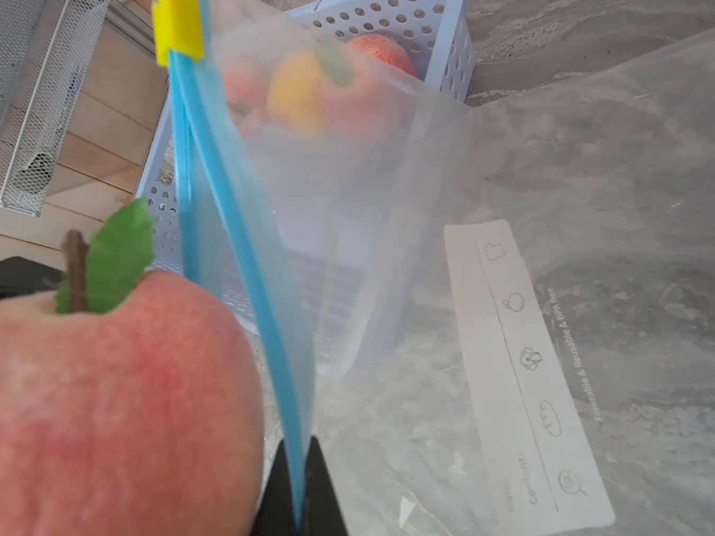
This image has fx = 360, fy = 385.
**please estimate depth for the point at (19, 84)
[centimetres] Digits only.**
43.5

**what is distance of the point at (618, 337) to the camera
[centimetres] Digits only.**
22.4

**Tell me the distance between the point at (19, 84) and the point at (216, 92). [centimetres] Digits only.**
62.2

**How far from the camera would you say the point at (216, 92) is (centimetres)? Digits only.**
7.5

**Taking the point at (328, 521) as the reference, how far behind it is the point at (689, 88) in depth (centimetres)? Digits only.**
16.4

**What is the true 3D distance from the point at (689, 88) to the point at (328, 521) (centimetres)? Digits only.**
28.8

